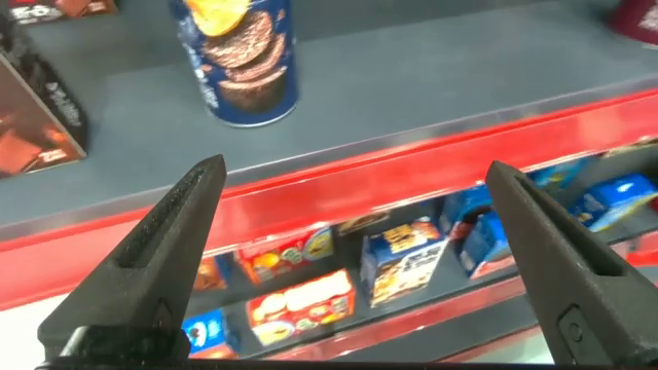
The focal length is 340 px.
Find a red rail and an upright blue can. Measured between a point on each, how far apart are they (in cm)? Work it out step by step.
Red rail: at (576, 128), depth ≈ 24.7 cm
Upright blue can: at (242, 62), depth ≈ 18.9 cm
Gap across the image ≈ 23.4 cm
Depth gap = 24.7 - 18.9 = 5.8 cm
Straight-line distance = √(gap across the image² + depth gap²) = √(23.4² + 5.8²) = 24.1 cm
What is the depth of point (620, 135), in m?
0.27
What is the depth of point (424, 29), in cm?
30.5
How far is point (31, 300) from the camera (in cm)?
18.9
